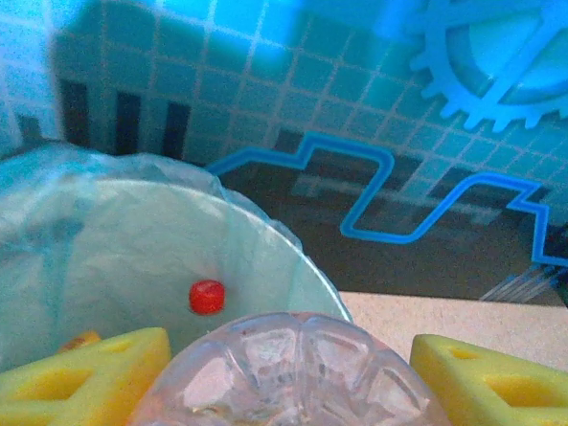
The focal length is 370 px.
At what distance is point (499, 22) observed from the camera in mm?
313

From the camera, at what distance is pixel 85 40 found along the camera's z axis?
0.934 feet

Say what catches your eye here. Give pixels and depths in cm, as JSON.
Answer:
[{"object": "pale blue liner", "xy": [122, 239], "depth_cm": 28.6}, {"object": "red cap", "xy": [206, 296], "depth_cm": 31.1}]

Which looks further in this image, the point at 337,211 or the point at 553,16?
the point at 337,211

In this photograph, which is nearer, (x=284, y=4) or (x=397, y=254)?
(x=284, y=4)

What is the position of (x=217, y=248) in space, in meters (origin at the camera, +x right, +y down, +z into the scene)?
(-0.052, 0.028, 0.293)

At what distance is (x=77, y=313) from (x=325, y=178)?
0.921 ft

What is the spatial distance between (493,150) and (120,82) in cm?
40.0

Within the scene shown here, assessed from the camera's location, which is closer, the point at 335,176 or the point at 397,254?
the point at 335,176

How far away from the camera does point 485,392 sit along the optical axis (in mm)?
64

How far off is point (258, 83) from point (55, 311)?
9.92 inches

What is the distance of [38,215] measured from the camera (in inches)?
8.85

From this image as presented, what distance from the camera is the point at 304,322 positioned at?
8.2 cm

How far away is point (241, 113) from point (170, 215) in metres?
0.131

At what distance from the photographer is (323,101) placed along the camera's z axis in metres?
0.353

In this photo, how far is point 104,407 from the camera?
0.214ft

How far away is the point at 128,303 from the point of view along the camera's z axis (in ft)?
1.111

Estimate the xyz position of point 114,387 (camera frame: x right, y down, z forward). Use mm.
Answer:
(-31, 32, 68)
